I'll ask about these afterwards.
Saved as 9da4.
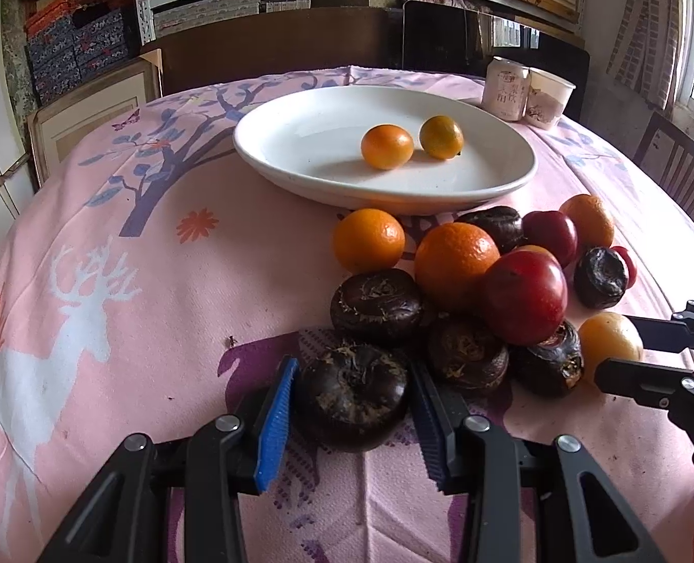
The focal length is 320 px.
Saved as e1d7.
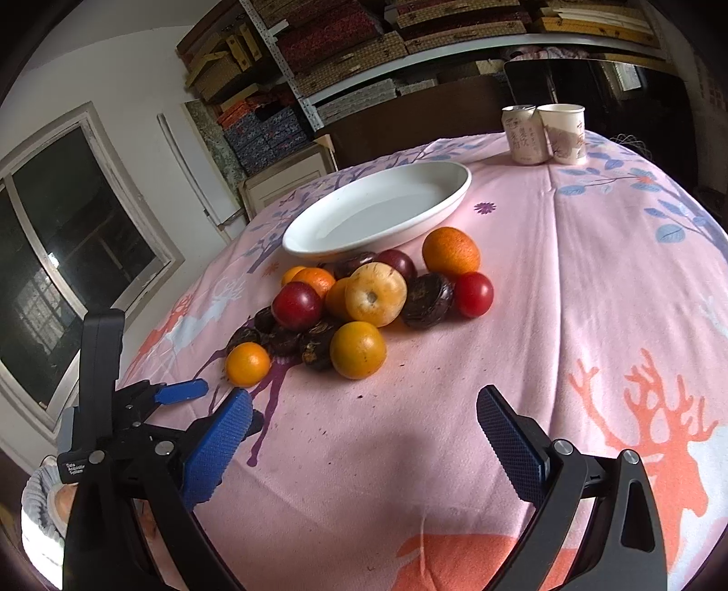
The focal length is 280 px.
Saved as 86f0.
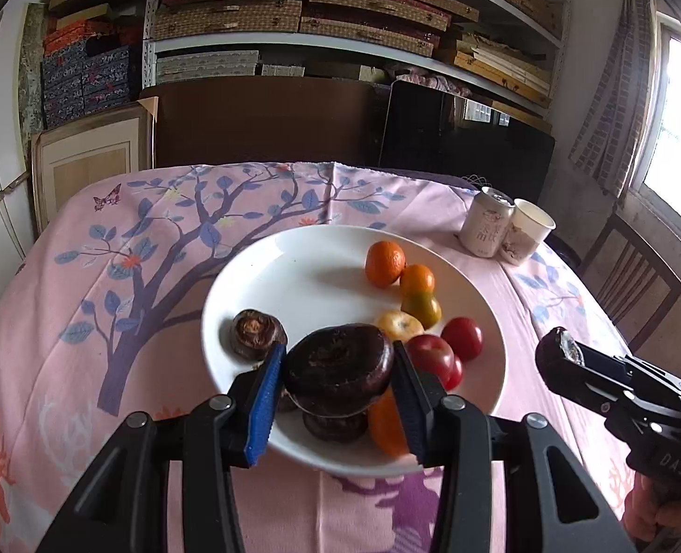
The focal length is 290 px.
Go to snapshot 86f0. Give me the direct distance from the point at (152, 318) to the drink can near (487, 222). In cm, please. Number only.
40.8
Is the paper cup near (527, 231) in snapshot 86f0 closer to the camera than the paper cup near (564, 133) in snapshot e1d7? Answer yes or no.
no
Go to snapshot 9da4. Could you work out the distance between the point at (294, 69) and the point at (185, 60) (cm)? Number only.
40.5
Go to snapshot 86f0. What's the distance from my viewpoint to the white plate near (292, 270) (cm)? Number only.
28.5
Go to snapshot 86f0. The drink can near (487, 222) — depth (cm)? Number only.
34.9
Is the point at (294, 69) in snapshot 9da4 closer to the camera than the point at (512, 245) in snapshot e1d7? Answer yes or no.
no
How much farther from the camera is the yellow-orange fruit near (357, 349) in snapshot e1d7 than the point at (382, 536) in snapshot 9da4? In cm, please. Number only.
8.1
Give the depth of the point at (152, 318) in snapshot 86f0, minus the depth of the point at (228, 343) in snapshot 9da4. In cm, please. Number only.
7.9
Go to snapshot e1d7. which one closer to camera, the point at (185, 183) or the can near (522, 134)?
can near (522, 134)
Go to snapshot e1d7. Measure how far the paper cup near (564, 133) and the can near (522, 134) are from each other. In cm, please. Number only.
6.6
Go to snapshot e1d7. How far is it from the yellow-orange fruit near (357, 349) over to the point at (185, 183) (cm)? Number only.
158.3
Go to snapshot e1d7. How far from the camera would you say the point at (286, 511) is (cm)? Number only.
12.1
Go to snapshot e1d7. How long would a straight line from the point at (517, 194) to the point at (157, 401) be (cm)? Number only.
44.0
